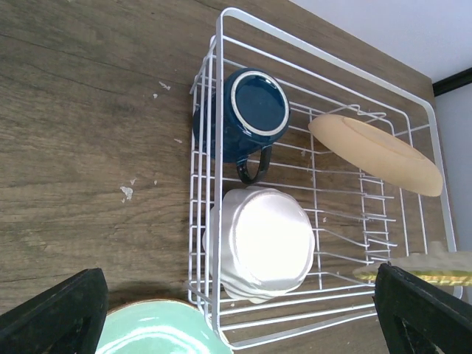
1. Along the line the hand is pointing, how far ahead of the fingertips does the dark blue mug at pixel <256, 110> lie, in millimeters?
226 mm forward.
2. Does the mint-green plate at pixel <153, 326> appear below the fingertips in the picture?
Yes.
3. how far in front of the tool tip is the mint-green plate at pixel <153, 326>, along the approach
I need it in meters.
About 0.12 m along the axis.
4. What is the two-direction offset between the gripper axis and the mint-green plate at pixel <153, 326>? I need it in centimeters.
It's 8 cm left and 18 cm down in the gripper's frame.
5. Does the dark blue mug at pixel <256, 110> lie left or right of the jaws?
Right, that's it.
